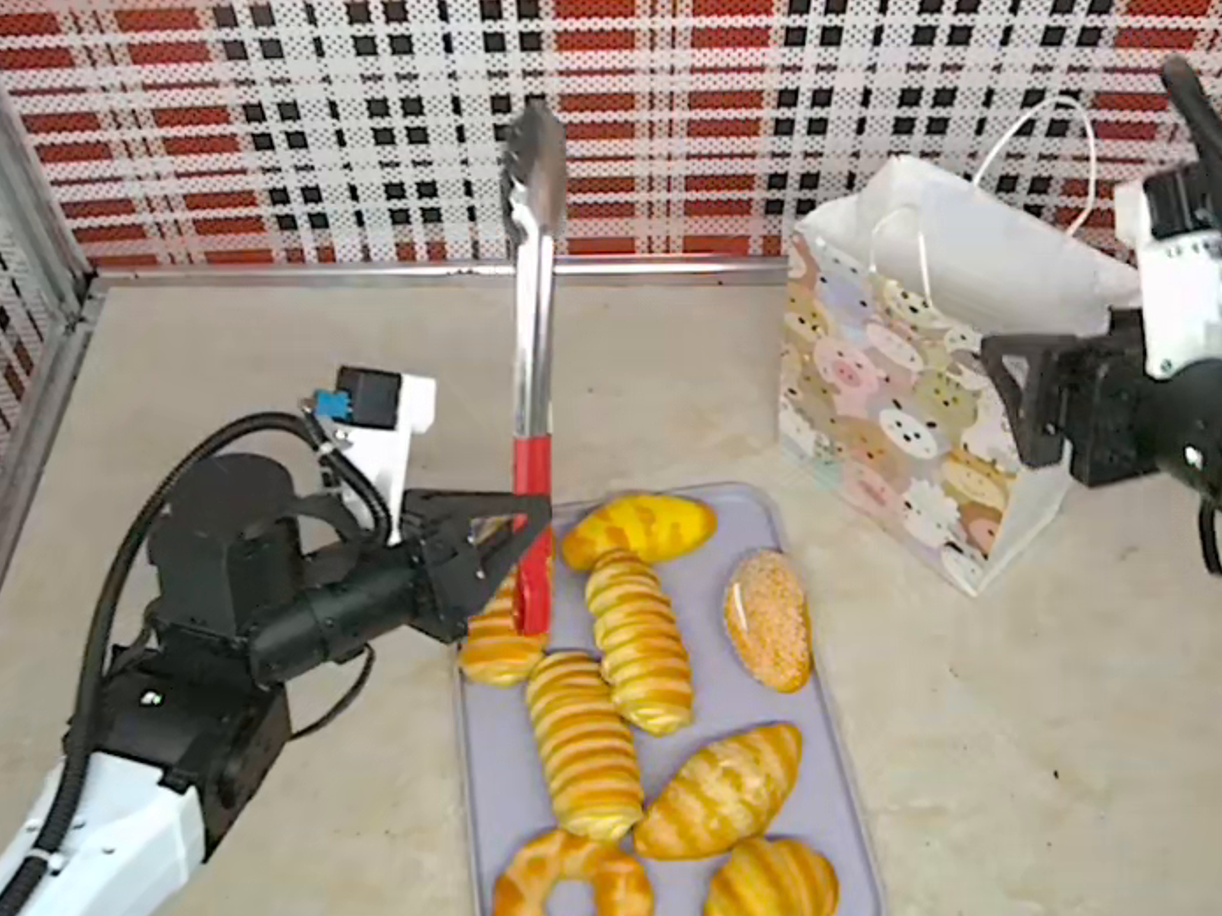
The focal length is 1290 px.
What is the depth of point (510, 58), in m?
1.102
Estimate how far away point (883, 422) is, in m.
0.956
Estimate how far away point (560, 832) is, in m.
0.860
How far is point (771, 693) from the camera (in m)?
0.942
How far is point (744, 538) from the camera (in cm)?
103.3
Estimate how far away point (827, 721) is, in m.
0.933
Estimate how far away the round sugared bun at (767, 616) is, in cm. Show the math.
Real size: about 10.3 cm
Edge pixels: (767, 547), (767, 686)
Apparent size = 686 - 547 = 139 px
Distance from the camera = focal length * real size / apparent size = 1290 * 10.3 / 139 = 95.6 cm
